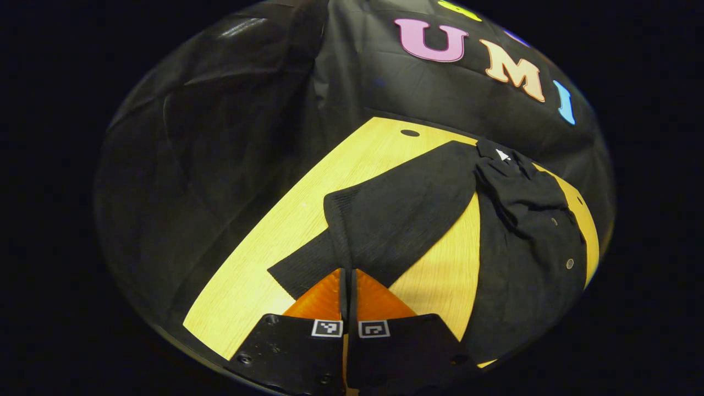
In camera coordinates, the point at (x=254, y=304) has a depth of eleven centimetres.
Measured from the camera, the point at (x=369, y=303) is eight centimetres away.
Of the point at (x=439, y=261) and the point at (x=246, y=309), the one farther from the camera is the point at (x=439, y=261).
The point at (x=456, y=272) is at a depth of fourteen centimetres.
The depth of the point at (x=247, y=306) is eleven centimetres.
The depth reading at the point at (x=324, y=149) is seventy-nine centimetres.
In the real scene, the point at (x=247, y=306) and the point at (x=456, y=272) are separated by twenty-one centimetres, point to point.
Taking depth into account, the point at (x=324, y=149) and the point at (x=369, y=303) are seventy-nine centimetres apart.
